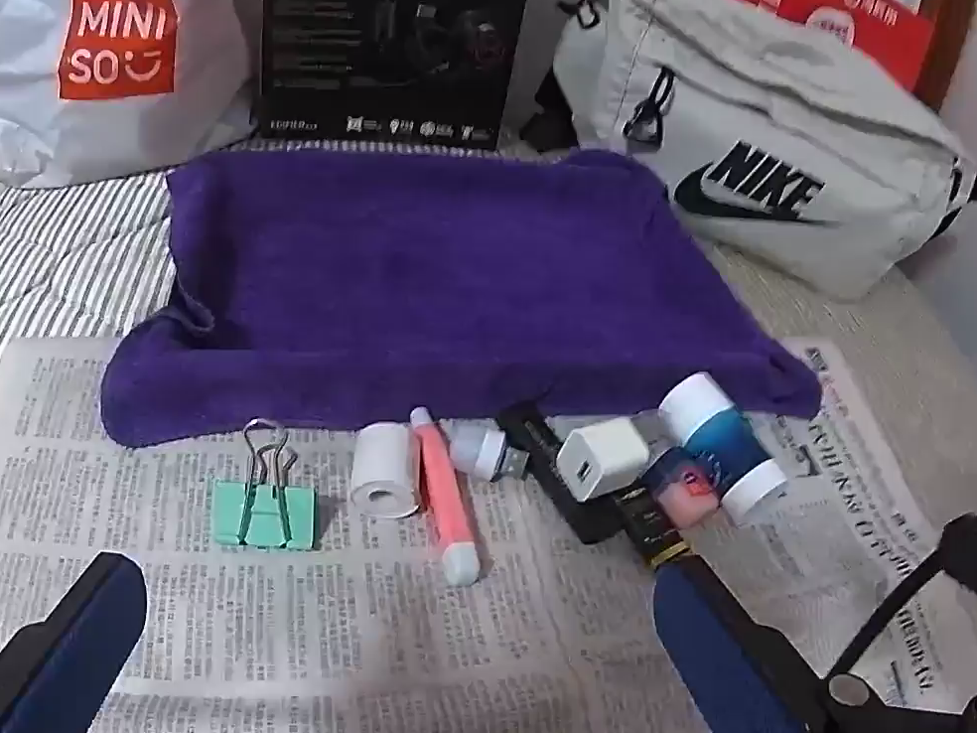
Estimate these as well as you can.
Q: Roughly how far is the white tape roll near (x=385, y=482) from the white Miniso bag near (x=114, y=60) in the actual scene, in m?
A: 0.333 m
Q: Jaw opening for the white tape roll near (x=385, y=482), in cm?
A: 2.7 cm
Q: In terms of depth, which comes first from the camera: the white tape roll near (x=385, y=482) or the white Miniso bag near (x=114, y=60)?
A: the white tape roll
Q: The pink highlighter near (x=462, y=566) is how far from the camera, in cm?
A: 23.1 cm
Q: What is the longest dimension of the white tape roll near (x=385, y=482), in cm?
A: 4.0 cm
